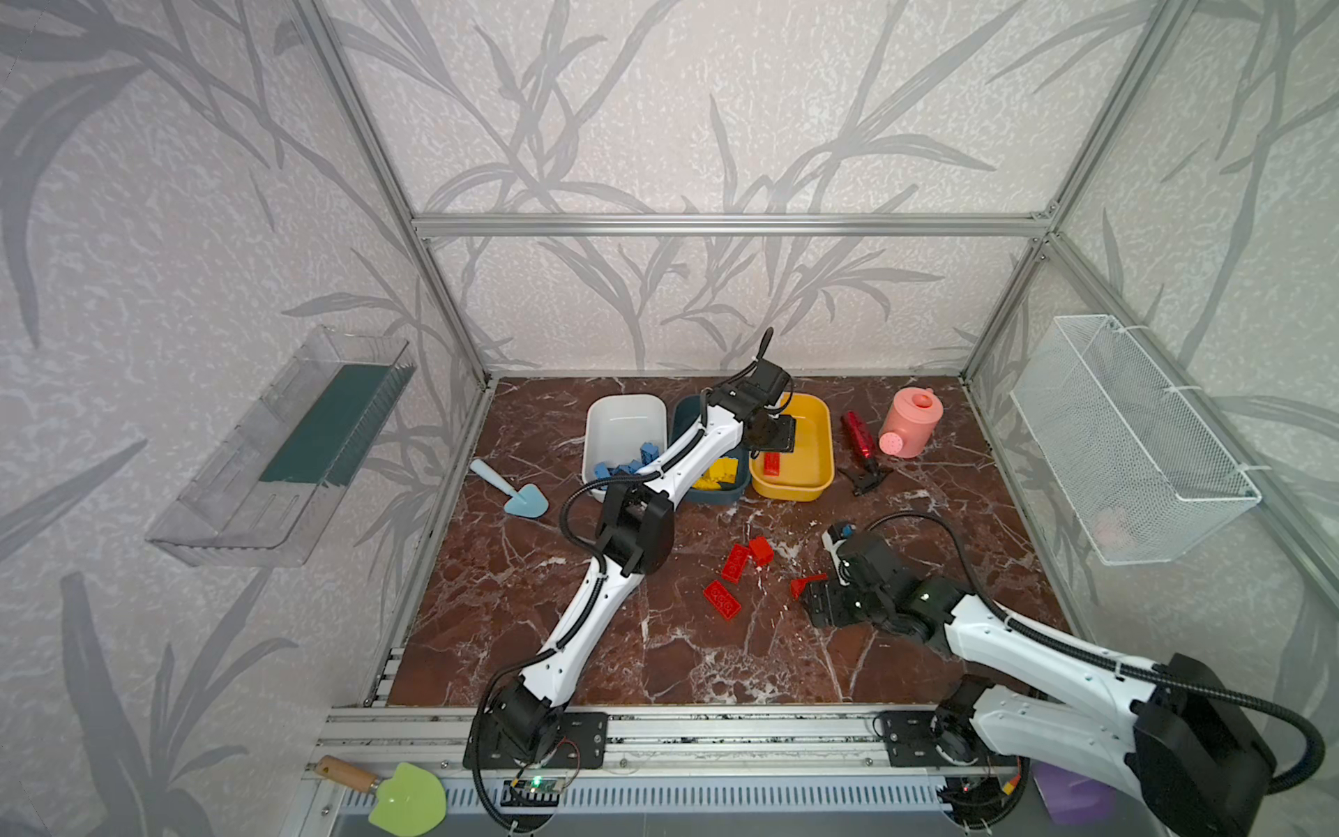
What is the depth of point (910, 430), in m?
1.021
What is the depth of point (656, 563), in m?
0.676
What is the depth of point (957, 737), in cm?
64.7
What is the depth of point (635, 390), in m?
1.198
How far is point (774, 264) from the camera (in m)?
1.052
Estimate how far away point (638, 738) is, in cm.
76.3
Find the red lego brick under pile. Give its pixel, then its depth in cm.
(728, 607), 86.3 cm
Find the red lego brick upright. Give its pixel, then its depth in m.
(738, 556), 0.918 m
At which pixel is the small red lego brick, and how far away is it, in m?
(762, 552), 0.919 m
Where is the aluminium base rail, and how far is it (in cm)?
(664, 765), 74.1 cm
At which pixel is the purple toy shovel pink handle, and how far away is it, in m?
(1070, 796), 0.701 m
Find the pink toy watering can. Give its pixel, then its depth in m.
(913, 414), 1.002 m
